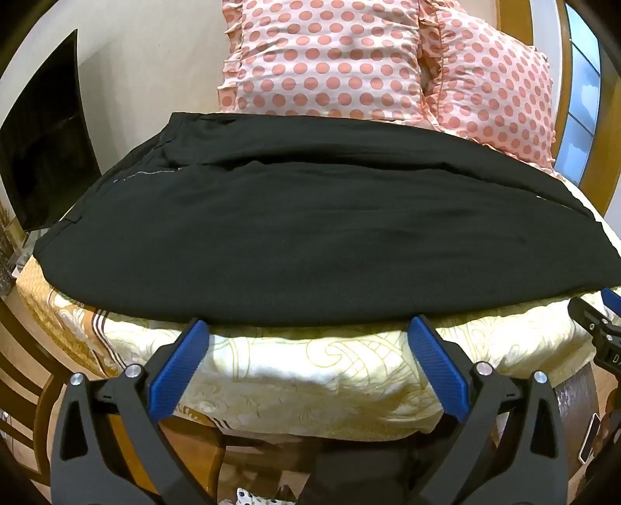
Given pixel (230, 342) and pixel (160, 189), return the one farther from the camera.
Pixel (160, 189)

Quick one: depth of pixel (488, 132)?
About 0.371 m

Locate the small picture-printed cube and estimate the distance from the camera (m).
No small picture-printed cube in this image

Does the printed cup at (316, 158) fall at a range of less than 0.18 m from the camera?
Not in this picture

